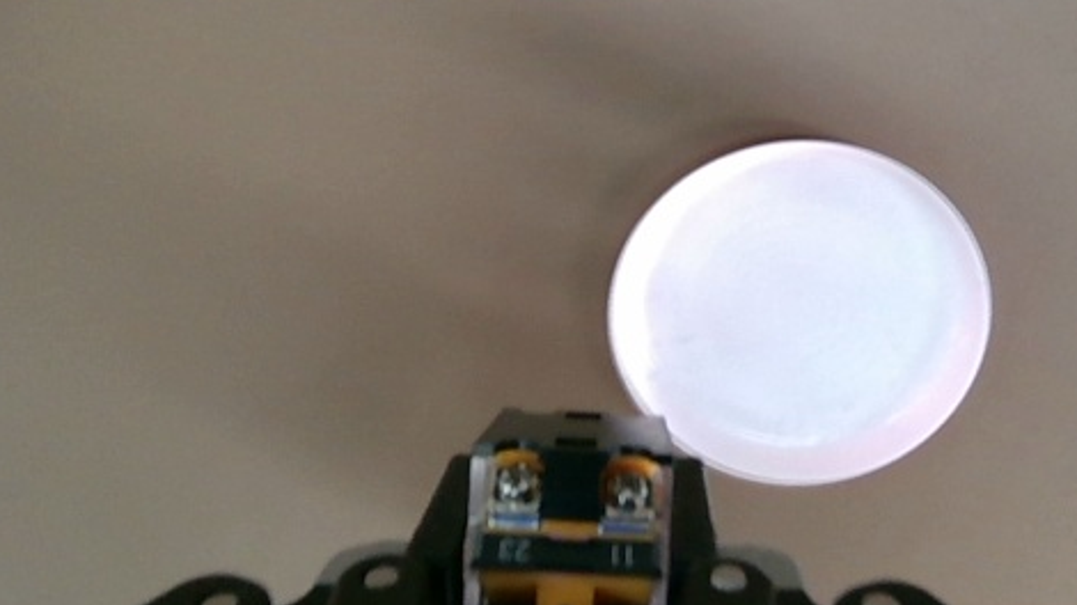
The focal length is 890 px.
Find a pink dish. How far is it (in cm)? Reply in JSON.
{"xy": [803, 310], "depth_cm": 44.6}
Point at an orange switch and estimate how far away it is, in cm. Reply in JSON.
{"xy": [569, 555], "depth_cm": 12.7}
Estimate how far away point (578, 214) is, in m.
0.45
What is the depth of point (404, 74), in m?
0.43
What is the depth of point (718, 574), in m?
0.12
